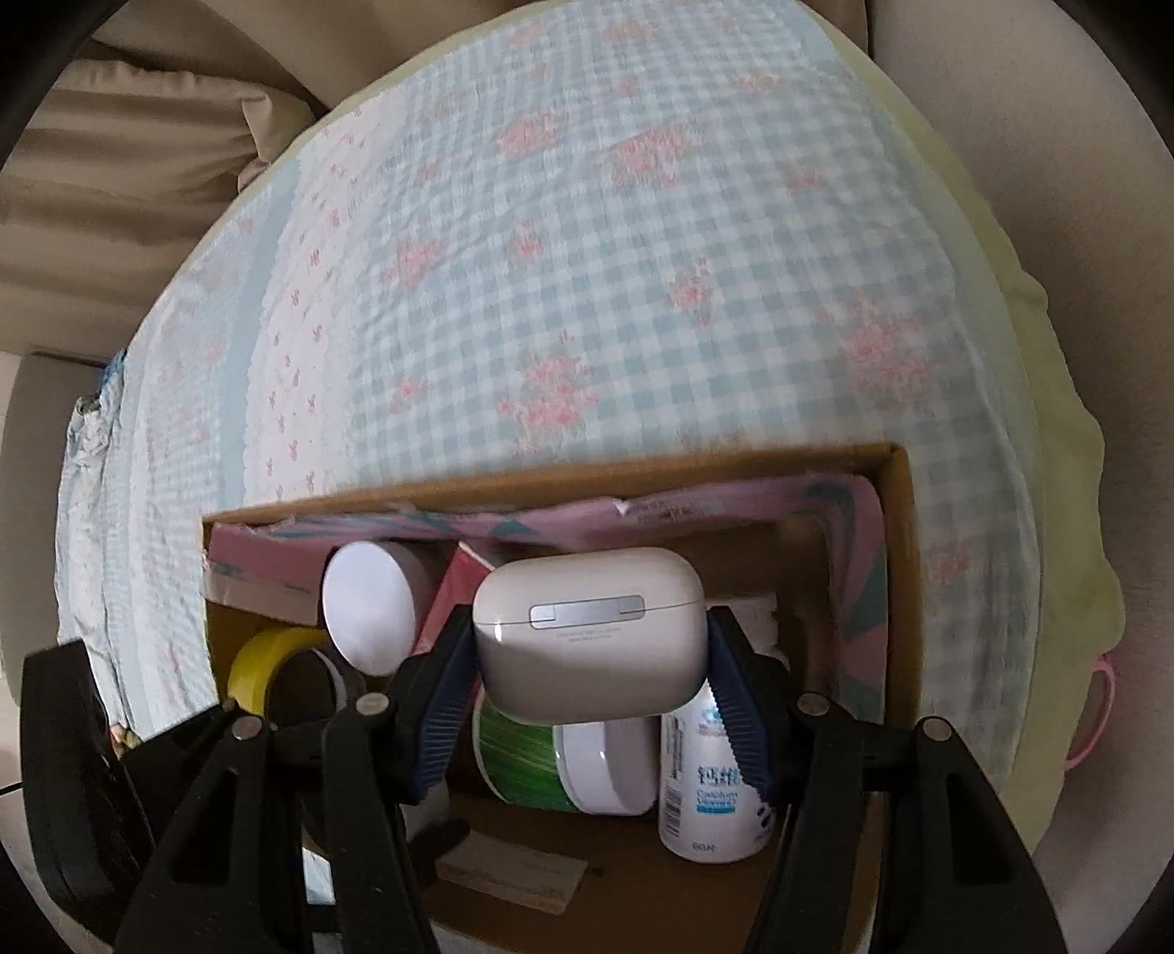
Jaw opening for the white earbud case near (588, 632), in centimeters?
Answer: Probably around 5.7 centimeters.
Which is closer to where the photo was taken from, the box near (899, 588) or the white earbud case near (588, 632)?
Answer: The box, by the look of it.
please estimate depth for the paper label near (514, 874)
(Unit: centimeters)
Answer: Roughly 13.4 centimeters from the viewpoint.
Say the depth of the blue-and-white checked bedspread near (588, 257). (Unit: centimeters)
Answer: That's 20.8 centimeters.
